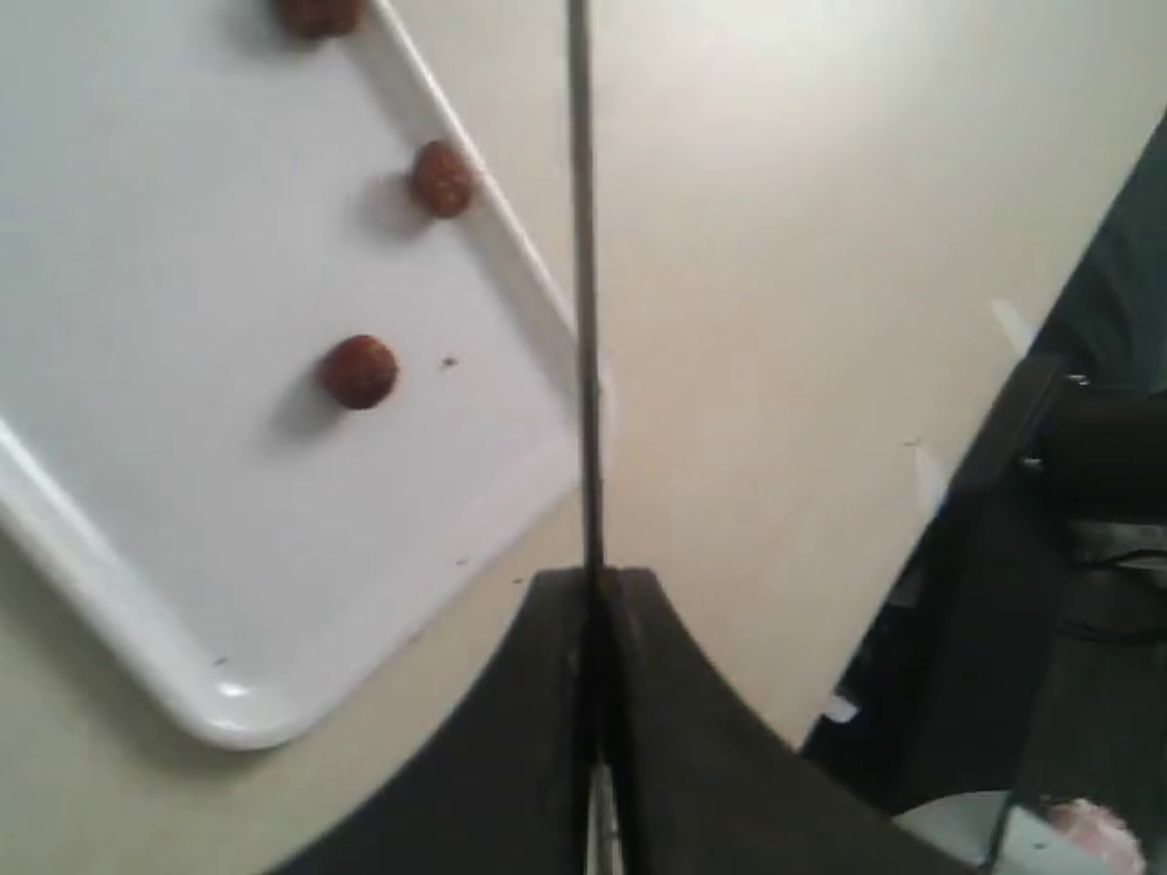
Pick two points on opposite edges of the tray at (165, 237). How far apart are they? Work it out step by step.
Actual size ≈ 22.4 cm
Edge pixels: (289, 42), (289, 739)
Apparent size = 739 - 42 = 697 px
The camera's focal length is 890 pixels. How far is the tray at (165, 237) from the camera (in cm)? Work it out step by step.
Depth = focal length × actual size / apparent size = 890 × 22.4 / 697 = 28.6 cm
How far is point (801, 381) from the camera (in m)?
0.433
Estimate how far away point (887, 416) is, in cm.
46.8
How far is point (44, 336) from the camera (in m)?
0.255
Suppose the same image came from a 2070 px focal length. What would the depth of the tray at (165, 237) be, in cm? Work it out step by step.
Depth = focal length × actual size / apparent size = 2070 × 22.4 / 697 = 66.5 cm
